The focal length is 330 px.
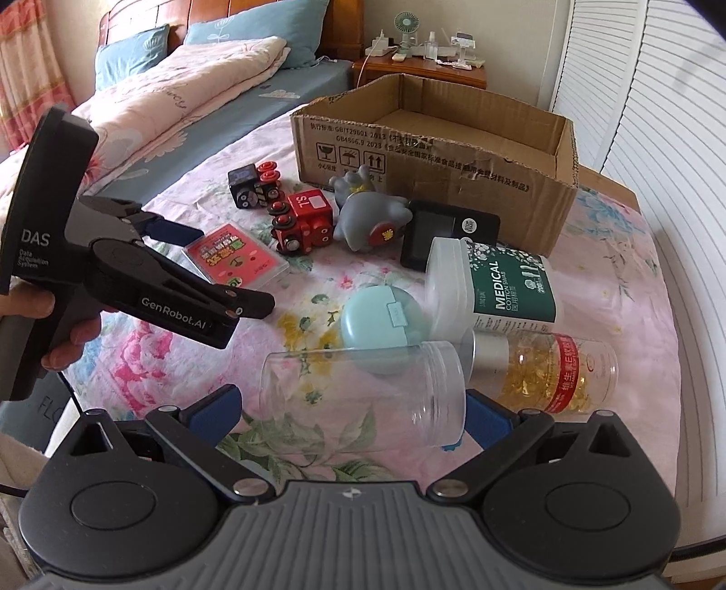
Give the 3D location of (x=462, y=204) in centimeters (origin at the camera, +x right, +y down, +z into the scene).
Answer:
(9.0, -8.6, 25.4)

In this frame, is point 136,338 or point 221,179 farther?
point 221,179

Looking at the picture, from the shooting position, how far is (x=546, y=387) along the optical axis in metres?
0.149

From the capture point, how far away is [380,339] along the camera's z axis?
0.619 feet

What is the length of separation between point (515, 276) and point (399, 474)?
13.3 centimetres

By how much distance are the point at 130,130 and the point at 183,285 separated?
679mm

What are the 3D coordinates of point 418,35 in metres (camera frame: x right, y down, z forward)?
(0.285, -1.164, 1.050)

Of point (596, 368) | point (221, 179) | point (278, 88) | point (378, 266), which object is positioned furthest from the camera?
point (278, 88)

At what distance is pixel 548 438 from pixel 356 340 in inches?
5.10

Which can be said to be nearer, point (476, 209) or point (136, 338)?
point (136, 338)

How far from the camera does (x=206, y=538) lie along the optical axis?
0.042m

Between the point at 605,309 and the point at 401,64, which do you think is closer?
the point at 605,309

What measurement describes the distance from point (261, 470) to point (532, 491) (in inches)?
5.76

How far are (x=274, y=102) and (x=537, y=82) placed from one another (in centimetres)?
116.2

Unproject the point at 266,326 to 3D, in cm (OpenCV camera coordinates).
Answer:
(-5.6, 1.0, 22.1)

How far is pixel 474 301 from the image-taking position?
0.178 m

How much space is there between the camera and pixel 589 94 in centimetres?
68.1

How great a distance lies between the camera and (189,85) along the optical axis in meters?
0.664

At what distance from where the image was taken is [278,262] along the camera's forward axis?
24.4cm

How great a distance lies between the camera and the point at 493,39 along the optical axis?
0.986m

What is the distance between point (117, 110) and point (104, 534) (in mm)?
900

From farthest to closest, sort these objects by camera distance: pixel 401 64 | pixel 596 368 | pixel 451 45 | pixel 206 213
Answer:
pixel 451 45, pixel 401 64, pixel 206 213, pixel 596 368

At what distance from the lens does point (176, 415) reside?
0.088m
